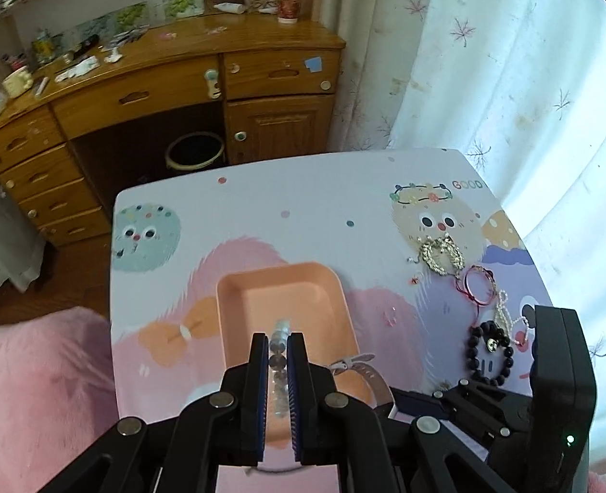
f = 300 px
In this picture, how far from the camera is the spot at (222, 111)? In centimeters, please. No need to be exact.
81 cm
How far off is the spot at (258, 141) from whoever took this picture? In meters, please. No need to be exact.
0.91 m
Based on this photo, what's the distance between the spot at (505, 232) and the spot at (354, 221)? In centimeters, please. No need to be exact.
30 cm
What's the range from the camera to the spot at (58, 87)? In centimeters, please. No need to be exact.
50 cm
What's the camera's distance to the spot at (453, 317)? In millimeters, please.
349 mm
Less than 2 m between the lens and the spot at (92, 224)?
Yes
